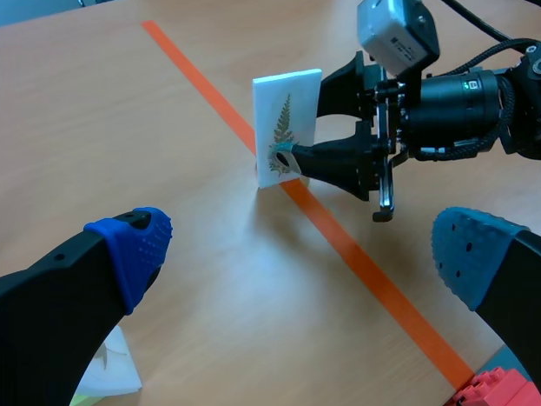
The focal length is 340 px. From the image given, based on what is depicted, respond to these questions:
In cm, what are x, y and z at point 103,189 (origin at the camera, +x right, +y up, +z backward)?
(-15.9, 1.3, -32.7)

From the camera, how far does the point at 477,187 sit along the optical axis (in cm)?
33.0

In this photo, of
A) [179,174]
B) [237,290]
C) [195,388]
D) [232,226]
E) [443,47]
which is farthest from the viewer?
[443,47]

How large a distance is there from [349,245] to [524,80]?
0.550ft

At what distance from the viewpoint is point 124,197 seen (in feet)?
1.05

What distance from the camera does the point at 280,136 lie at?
27.7 centimetres

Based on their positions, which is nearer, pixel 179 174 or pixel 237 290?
pixel 237 290

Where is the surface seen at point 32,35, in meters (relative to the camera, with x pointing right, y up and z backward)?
(-0.329, 0.232, -0.475)

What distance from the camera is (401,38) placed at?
7.33 inches

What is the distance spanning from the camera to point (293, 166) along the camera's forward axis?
273mm

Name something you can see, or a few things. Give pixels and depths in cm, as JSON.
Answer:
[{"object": "red brick", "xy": [501, 394], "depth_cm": 20.5}, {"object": "fern-like compound leaf", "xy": [284, 127], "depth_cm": 27.2}]

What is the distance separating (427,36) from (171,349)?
26.1 cm

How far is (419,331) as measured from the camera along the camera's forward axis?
0.832ft

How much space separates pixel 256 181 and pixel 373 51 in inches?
6.60

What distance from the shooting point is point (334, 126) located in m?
0.38

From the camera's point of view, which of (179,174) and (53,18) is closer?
(179,174)

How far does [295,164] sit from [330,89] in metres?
0.07

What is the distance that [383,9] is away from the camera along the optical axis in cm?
18.4
